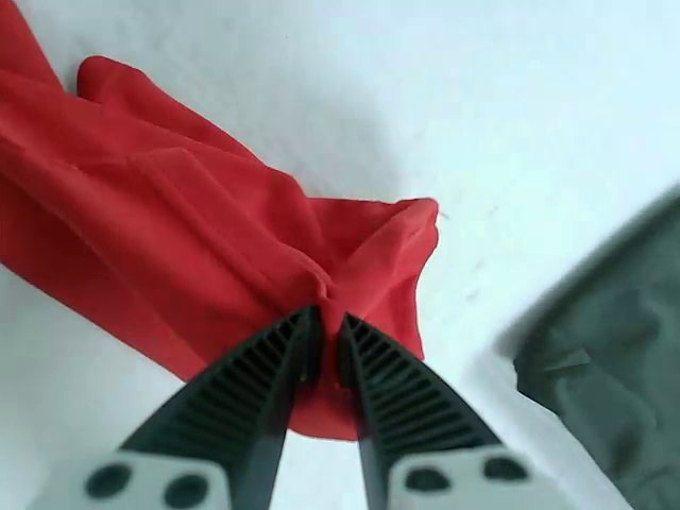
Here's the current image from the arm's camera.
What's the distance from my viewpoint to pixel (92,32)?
21.7 cm
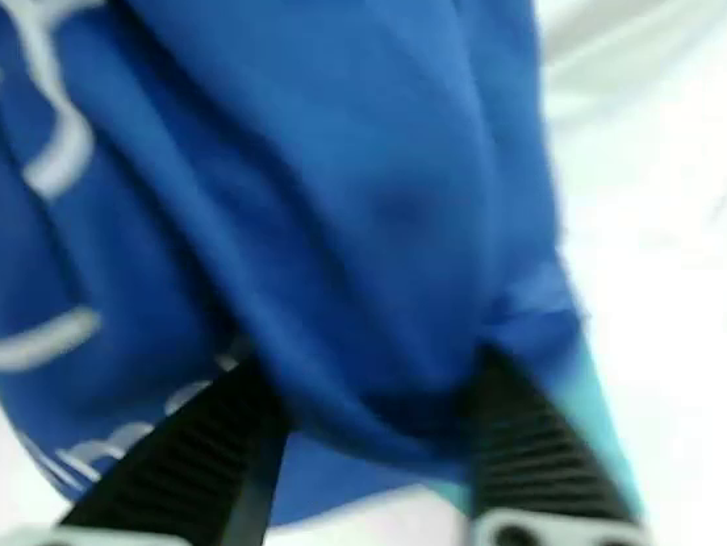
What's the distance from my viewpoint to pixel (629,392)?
16.6 cm
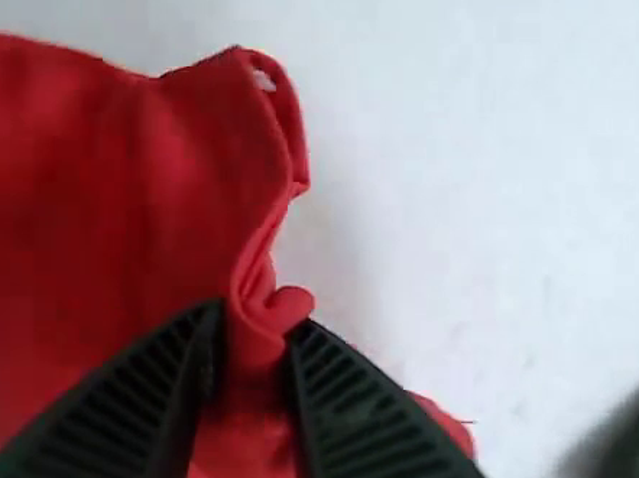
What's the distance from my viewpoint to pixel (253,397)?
13.2 cm
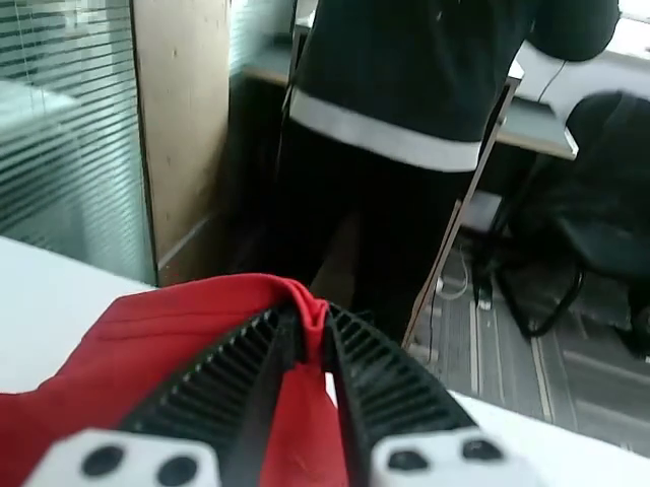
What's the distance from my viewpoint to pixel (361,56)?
72.4 cm
